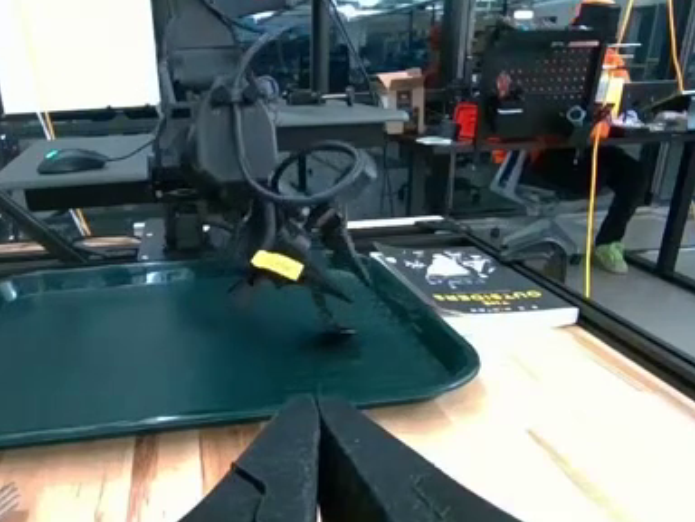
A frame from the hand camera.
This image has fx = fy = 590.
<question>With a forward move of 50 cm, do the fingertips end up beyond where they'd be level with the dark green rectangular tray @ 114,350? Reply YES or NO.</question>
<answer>YES</answer>
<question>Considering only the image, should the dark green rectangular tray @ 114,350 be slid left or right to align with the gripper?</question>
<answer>right</answer>
